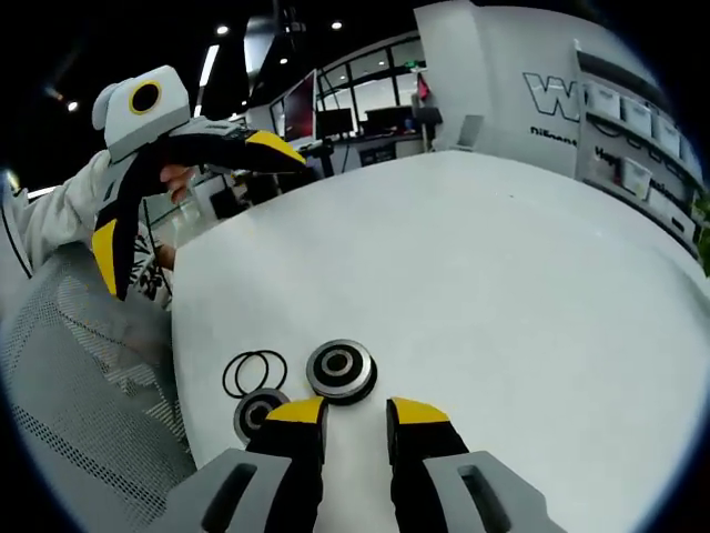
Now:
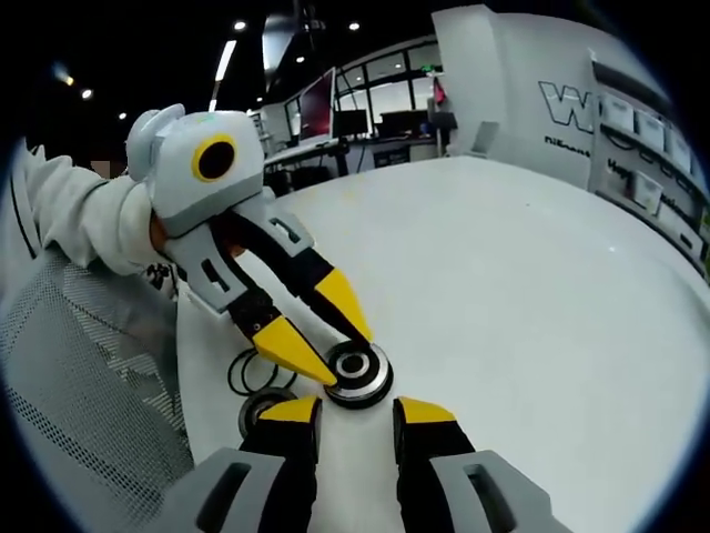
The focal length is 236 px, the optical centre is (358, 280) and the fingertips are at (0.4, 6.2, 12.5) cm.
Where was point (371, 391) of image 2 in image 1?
[354, 388]
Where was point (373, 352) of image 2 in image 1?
[356, 350]
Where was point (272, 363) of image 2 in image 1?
[263, 365]
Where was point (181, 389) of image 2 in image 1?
[179, 394]
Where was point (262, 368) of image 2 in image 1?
[254, 370]
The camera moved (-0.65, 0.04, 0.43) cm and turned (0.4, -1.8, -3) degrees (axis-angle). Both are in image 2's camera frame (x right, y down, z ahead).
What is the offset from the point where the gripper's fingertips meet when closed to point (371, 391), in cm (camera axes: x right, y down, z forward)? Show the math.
In image 1: (354, 388)
Lens distortion: too large to triangulate
Depth ≈ 11.9 cm
Right of the camera ≈ 0.7 cm
Down from the camera ≈ 6.0 cm
From the fingertips = (right, down, depth) − fingertips = (0.7, 6.0, 11.9) − (0.4, 6.2, 12.5) = (0.3, -0.2, -0.6) cm
Between the fingers? yes
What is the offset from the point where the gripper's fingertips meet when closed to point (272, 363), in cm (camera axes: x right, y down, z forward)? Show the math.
In image 1: (263, 365)
Lens distortion: small
Corrected for the turn = (263, 365) rotated by (-0.4, 1.8, 3) degrees = (267, 361)
Disparity in x = 267 − 272 = -5 px, too small to triangulate
Depth ≈ 16.0 cm
Right of the camera ≈ -6.4 cm
Down from the camera ≈ 6.2 cm
From the fingertips = (right, down, depth) − fingertips = (-6.4, 6.2, 16.0) − (0.4, 6.2, 12.5) = (-6.8, 0.0, 3.5) cm
Between the fingers? no
